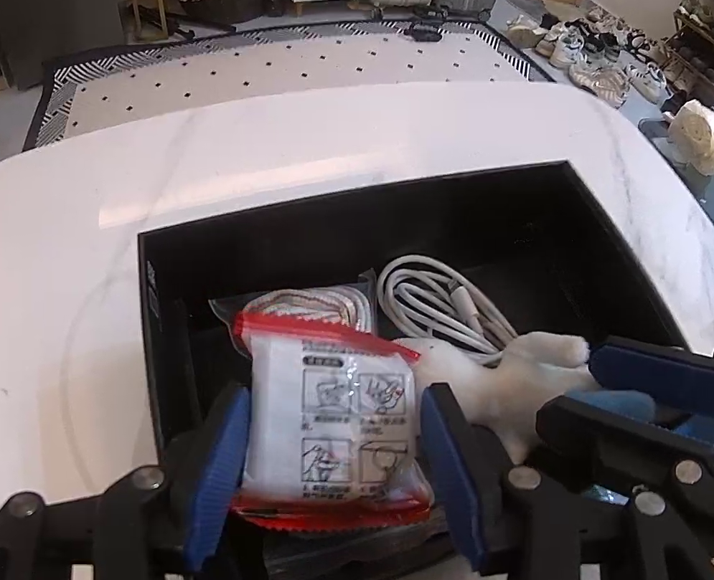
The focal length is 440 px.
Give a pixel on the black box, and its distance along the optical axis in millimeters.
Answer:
[412, 191], 150 millimeters

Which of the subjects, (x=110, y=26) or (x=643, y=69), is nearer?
(x=110, y=26)

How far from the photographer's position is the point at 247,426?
105mm

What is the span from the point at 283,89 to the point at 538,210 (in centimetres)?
125.0

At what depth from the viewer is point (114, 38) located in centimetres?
128.1

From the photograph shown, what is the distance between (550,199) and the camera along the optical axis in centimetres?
17.5

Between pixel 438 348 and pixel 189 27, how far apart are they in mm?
1832

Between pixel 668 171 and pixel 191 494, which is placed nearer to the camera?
pixel 191 494

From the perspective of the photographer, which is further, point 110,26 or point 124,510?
point 110,26

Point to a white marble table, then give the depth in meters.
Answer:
[53, 305], 0.182 meters

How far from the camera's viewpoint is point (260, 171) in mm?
243

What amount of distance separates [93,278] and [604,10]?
324.8cm

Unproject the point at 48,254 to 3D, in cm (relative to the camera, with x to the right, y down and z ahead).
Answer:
(-16.8, -1.9, 19.7)

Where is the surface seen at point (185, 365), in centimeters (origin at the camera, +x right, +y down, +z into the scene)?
(-5.6, 2.5, 13.5)

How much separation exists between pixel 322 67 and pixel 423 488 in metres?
1.472

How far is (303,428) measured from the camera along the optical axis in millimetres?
106

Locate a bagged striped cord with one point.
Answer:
(318,305)

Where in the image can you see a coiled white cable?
(448, 298)

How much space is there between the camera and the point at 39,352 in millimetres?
168

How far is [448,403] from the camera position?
103 millimetres

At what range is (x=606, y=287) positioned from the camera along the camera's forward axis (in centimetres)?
15.6
